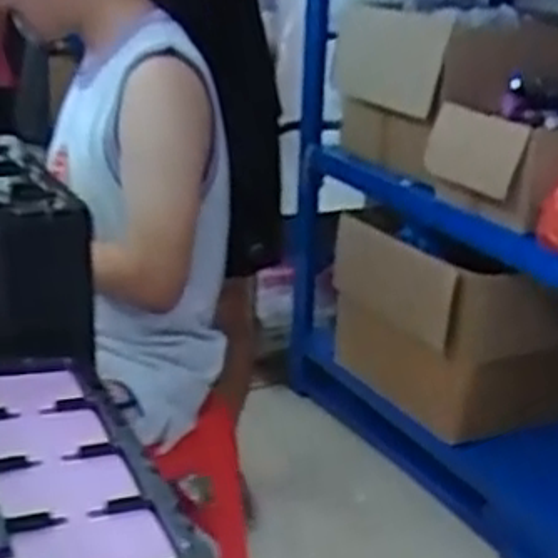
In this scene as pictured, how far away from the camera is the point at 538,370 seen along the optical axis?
1.964 meters

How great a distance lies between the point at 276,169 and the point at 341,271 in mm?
342

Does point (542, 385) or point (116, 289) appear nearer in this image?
point (116, 289)

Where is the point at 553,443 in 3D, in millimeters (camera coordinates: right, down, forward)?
(544, 324, 1944)

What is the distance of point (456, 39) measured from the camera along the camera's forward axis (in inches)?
78.14

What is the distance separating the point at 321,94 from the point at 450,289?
62.7 centimetres

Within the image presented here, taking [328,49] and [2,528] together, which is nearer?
[2,528]

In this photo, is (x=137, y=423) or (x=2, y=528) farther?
(x=137, y=423)

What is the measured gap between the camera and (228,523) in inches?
78.81

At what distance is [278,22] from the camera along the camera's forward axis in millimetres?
2308

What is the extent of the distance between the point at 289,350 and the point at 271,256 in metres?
0.763

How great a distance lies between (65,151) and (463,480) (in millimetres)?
1049

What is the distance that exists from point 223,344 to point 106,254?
24.8 cm

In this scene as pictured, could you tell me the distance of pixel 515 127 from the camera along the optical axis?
1819mm

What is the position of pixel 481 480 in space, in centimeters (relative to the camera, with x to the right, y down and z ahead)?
(41.4, 41.0, 201.1)

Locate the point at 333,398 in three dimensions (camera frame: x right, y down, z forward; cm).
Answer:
(12.5, 27.4, 230.2)

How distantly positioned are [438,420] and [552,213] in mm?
579

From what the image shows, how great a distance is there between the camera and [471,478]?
6.663 ft

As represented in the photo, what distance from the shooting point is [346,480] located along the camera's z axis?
2097 millimetres

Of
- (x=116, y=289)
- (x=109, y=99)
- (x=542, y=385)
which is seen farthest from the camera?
(x=542, y=385)

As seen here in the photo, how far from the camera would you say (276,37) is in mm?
2368

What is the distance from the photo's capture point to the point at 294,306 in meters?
2.693

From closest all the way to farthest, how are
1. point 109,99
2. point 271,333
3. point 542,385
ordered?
point 109,99, point 542,385, point 271,333
